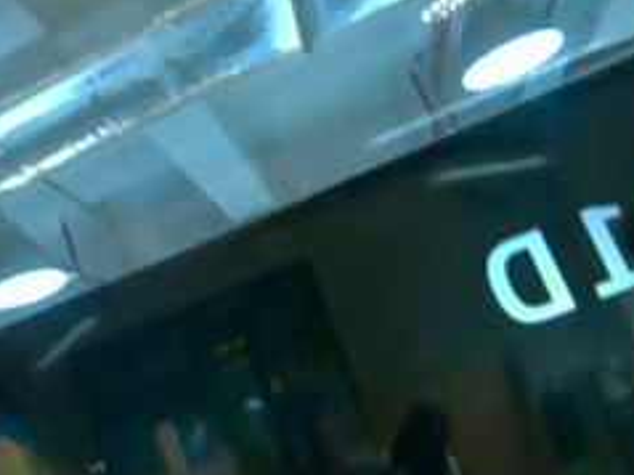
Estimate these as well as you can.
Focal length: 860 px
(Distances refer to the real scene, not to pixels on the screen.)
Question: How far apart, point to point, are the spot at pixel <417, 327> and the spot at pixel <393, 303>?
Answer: 3.4 cm.

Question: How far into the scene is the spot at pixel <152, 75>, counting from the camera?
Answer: 102.6 cm.

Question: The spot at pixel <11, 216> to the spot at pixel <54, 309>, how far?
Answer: 13.5 cm.

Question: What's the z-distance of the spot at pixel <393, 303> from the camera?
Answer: 92.3 cm.

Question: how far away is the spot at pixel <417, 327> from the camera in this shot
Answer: 91.3 cm.

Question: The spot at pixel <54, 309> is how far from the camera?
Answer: 98.6 cm.

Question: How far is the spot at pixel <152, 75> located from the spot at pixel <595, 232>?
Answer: 50.6 cm.

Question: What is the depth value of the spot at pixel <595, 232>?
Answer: 91.0 cm.

